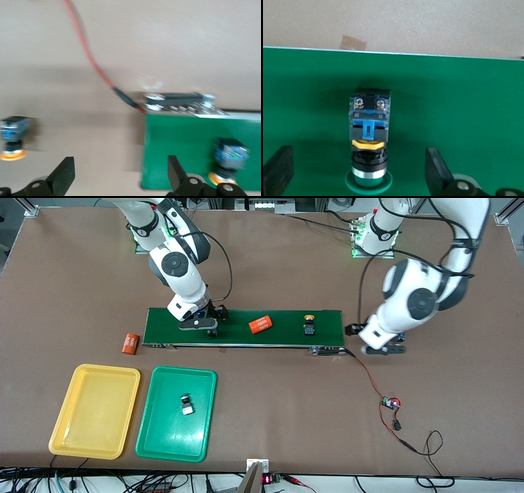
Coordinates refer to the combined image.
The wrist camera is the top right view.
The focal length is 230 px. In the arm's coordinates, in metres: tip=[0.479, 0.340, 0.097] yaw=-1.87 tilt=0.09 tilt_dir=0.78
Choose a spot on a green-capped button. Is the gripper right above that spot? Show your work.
Green-capped button: at (369, 140)
Spot straight below the gripper: (361, 153)
Offset right in the image: about 0.007 m
Offset up in the image: about 0.012 m
Image right, in the arm's axes = (cos(yaw), sin(yaw)) = (cos(-1.87), sin(-1.87)) = (-0.295, -0.956)
Image up, in the arm's axes = (-sin(yaw), cos(yaw)) = (0.956, -0.295)
Move = offset right * image right + offset up * image up = 0.007 * (-0.295, -0.956) + 0.012 * (0.956, -0.295) = (0.009, -0.010) m
Target = tip + move = (0.479, 0.340) + (0.009, -0.010) = (0.488, 0.330) m
Length of the move = sqrt(0.009^2 + (-0.010)^2) = 0.013 m
Lined up (within 0.02 m)? 0.013 < 0.02, so yes
